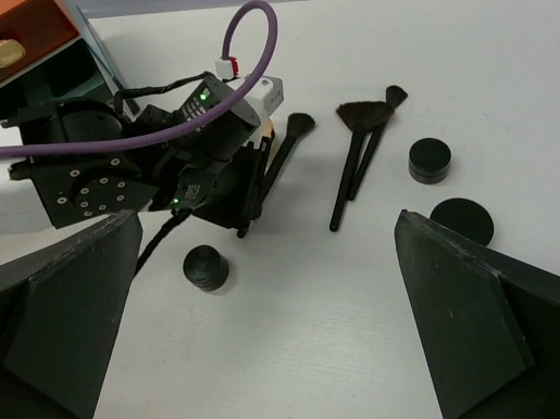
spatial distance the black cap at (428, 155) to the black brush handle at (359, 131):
9.6 centimetres
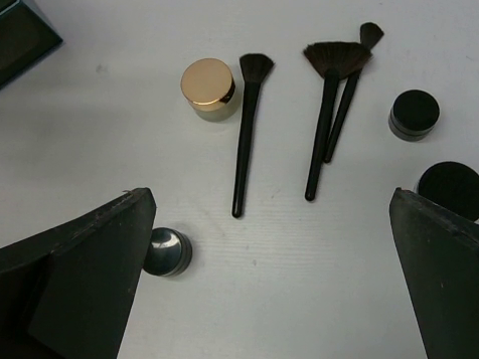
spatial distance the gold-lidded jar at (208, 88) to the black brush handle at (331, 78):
13.5 centimetres
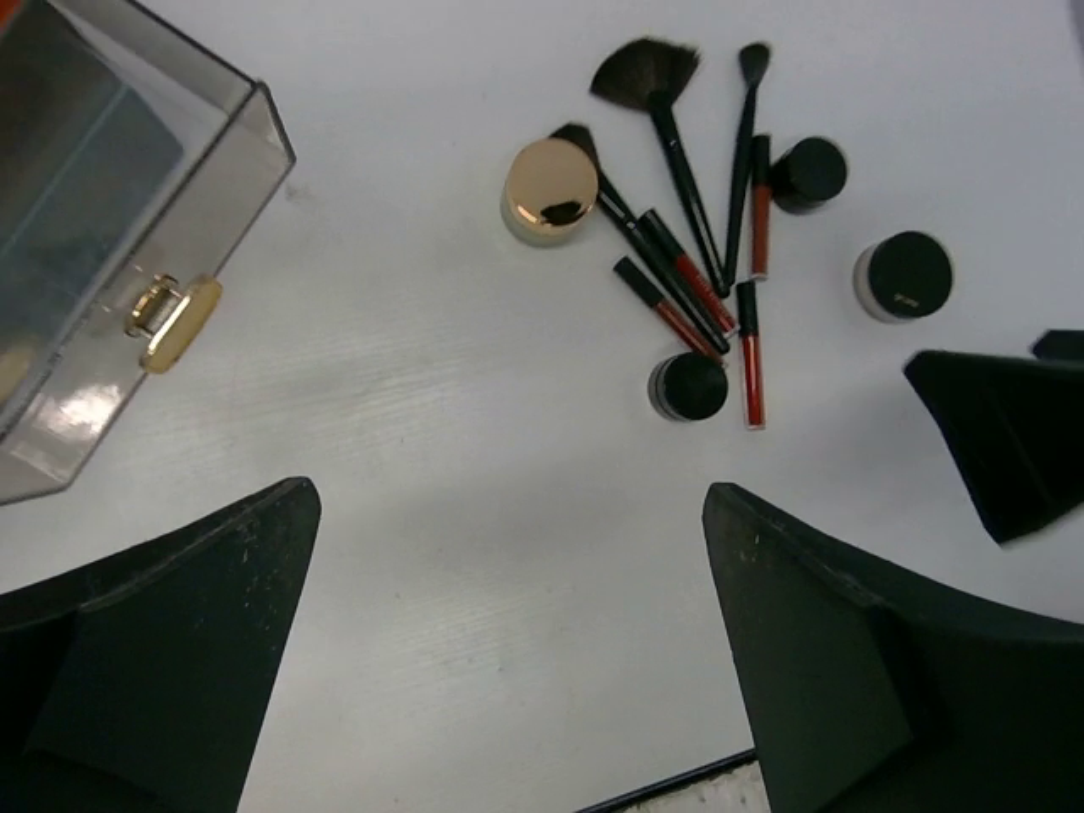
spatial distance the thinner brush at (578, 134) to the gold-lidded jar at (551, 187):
7.0 centimetres
